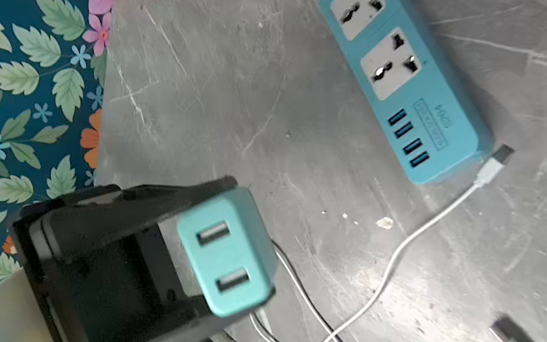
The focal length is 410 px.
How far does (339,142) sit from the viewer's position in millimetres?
361

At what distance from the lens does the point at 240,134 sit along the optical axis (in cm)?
43.7

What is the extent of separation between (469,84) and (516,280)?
12.4 cm

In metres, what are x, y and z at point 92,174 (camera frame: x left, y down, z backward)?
(0.326, 0.006, -0.722)

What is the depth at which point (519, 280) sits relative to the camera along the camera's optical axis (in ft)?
0.90

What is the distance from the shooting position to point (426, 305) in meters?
0.31

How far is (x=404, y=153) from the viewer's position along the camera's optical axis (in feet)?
0.97

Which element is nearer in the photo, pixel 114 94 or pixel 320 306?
pixel 320 306

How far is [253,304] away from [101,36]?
0.62 m

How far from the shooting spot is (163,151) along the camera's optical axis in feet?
1.72

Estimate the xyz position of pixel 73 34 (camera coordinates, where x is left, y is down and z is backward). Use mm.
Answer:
(307, -193, -631)

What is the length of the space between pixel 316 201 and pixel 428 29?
0.15 meters

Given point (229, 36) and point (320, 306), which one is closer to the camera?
point (320, 306)

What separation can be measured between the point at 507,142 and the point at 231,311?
0.22 meters

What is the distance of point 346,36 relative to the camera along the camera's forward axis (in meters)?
0.33

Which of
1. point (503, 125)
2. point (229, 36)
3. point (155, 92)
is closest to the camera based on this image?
point (503, 125)

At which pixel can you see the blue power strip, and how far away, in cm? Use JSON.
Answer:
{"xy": [404, 68], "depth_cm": 29.5}

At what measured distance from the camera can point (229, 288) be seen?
0.16 m
